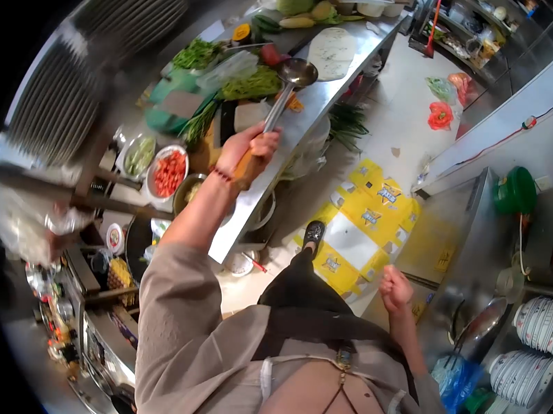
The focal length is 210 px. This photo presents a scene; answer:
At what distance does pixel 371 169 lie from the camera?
58.78 inches

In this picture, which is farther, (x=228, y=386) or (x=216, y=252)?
(x=216, y=252)

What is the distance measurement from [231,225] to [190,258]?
39.5 cm

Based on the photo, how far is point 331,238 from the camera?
4.687 feet

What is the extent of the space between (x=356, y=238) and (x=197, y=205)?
1.293 meters

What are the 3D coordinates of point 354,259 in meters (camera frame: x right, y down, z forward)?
(0.535, 0.359, 1.367)

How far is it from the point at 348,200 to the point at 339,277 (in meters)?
0.552

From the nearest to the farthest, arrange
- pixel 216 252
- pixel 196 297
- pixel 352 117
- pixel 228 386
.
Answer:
pixel 228 386 → pixel 196 297 → pixel 216 252 → pixel 352 117

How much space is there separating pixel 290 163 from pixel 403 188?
3.364 feet

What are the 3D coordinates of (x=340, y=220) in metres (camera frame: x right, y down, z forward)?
(0.447, 0.094, 1.456)

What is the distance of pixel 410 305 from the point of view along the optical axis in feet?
1.174

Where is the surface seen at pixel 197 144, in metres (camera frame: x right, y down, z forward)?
(-0.306, -0.237, 0.746)

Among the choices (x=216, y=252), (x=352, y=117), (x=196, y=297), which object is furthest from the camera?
(x=352, y=117)

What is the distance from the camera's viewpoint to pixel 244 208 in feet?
2.298

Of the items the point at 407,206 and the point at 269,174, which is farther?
the point at 407,206

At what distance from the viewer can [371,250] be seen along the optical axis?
1365 mm

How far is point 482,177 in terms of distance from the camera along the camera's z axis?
0.615m

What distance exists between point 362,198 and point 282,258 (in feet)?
2.456

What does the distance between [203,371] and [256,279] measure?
4.514 feet

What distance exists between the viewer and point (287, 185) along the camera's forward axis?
1.412 m

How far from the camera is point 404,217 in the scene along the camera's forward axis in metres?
1.394

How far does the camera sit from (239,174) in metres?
0.292
